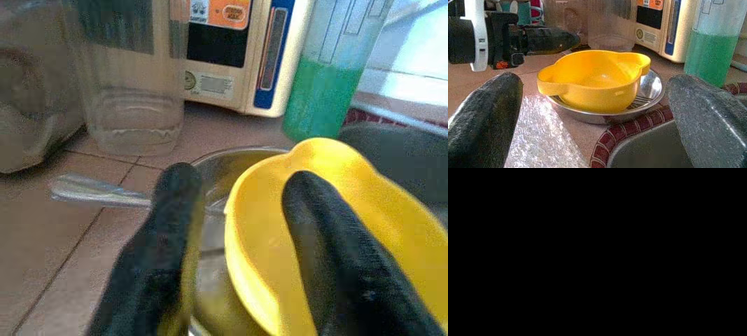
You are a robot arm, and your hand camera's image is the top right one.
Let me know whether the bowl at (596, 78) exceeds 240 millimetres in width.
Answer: no
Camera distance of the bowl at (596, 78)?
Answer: 12.8 inches
